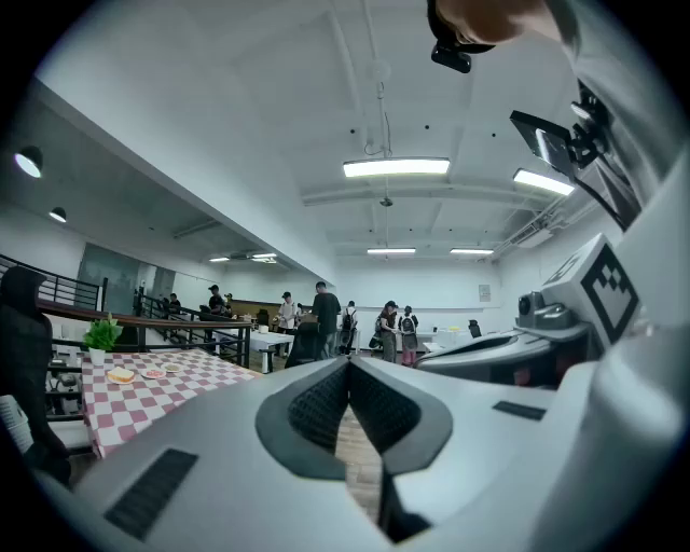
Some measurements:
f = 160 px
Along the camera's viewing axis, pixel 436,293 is 4.83 m out.
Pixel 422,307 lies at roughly 4.83 m from the camera.
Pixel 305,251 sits 3.41 m from the camera.
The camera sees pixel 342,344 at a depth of 4.57 m.
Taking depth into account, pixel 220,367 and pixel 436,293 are 5.50 m apart.
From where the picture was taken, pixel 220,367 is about 0.91 m away.
